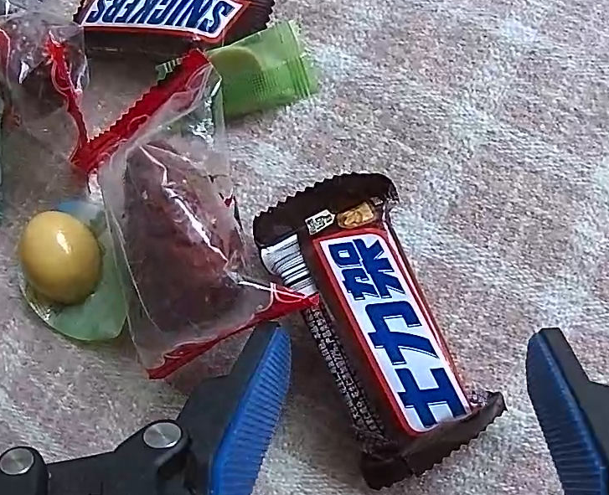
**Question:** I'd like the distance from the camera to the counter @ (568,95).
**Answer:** I'd say 14.4 cm.

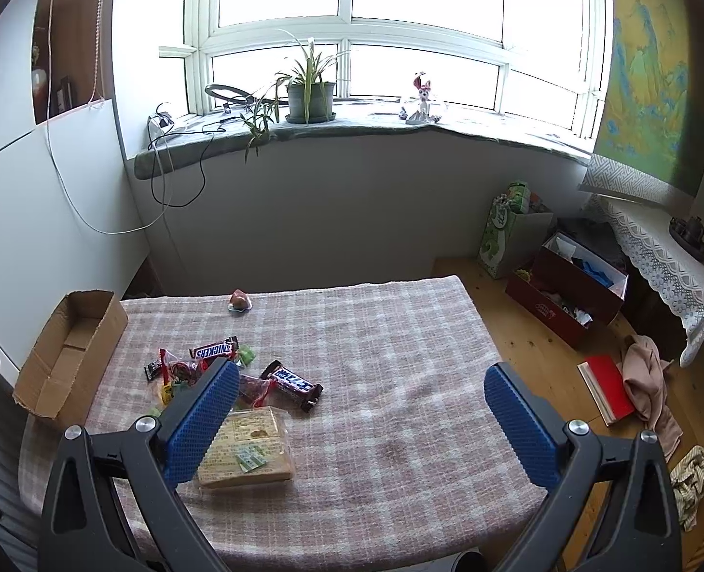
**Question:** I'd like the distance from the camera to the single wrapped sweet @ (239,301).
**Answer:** I'd say 46.0 cm.

